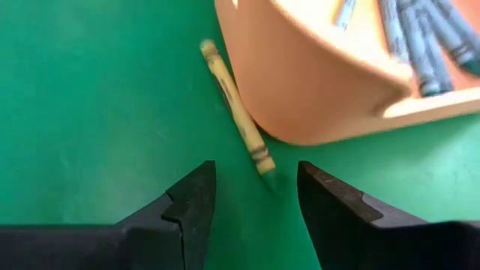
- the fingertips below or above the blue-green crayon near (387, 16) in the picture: below
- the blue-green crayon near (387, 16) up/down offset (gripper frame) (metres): 0.07 up
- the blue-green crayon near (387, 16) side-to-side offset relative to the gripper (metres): 0.09 right
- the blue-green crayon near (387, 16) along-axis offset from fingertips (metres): 0.08
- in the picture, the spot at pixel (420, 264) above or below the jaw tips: below
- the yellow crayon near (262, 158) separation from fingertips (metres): 0.01
